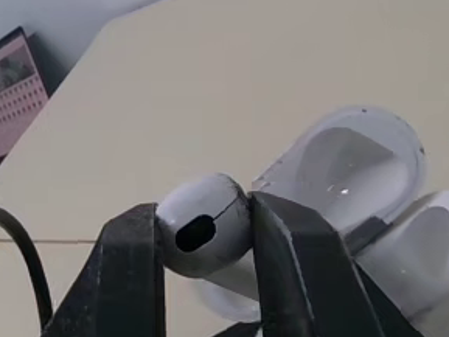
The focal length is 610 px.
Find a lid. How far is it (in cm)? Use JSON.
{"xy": [355, 168], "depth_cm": 9.9}
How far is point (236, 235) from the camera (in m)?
0.094
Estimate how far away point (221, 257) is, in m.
0.094
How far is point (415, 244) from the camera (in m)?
0.094
